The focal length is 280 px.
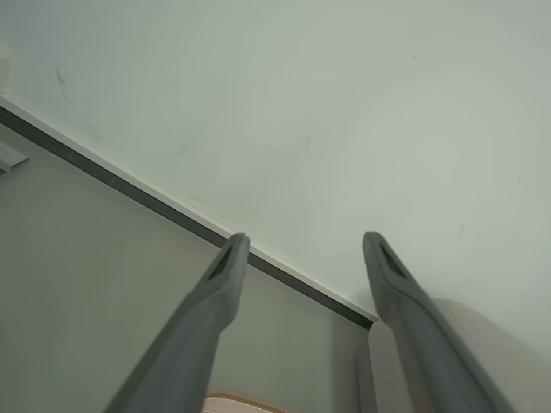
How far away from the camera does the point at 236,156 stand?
632 mm

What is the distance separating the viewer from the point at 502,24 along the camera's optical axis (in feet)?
1.434

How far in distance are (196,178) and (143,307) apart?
29.8cm

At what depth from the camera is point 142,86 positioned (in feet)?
1.900

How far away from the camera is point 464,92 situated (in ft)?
1.639

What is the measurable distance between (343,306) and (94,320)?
2.113 ft

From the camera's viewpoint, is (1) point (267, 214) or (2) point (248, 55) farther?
(1) point (267, 214)

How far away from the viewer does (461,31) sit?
453 millimetres

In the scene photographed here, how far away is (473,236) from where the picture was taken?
0.656 metres

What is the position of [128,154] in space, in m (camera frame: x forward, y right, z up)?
(0.665, -0.332, 0.117)

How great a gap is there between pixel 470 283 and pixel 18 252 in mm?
1039

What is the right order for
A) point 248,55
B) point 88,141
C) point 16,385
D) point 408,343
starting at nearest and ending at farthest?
point 408,343 → point 16,385 → point 248,55 → point 88,141

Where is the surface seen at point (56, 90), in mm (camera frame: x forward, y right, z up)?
(606, -452, 240)

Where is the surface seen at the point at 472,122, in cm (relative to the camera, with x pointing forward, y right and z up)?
(52.4, 38.8, 16.7)

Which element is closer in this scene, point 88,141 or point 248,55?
point 248,55

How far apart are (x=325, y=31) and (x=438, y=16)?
19.1cm

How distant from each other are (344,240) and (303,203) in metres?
0.153

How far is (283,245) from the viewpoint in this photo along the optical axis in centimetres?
75.1

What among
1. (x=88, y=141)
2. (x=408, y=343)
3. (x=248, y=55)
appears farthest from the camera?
(x=88, y=141)

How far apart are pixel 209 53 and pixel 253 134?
0.164 m

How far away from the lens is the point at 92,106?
61.4 cm

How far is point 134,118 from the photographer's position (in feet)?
2.026

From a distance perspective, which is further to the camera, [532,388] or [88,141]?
[88,141]
